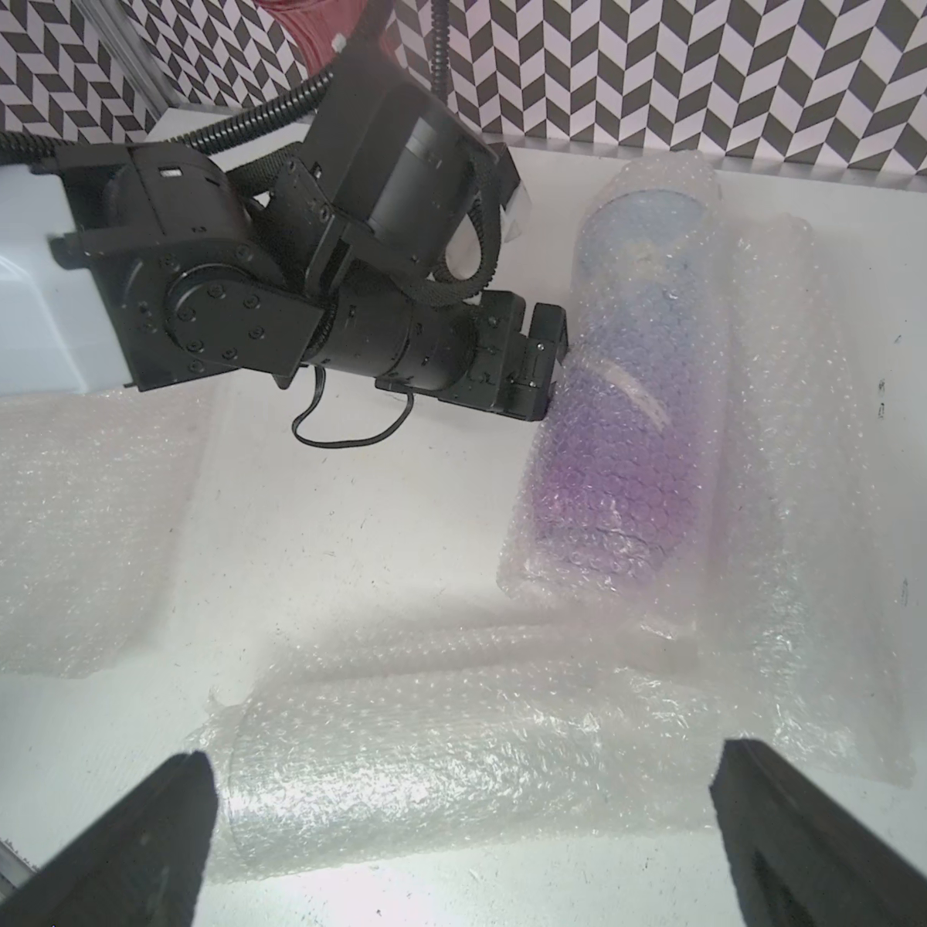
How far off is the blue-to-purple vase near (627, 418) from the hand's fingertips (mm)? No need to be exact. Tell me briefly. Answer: 248 millimeters away.
